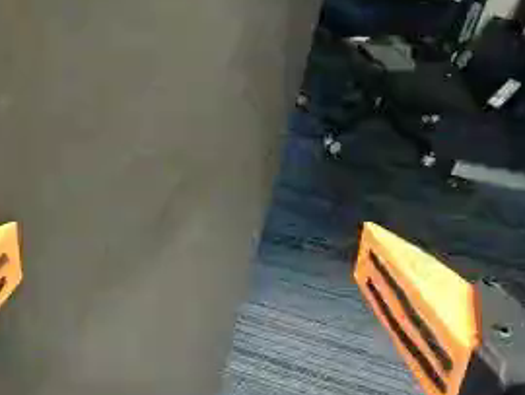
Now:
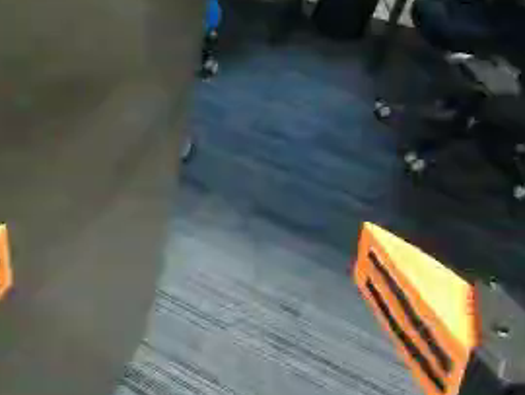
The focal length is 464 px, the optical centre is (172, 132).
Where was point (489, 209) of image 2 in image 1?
[402, 180]
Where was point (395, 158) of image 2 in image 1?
[315, 143]
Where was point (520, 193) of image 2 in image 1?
[428, 161]
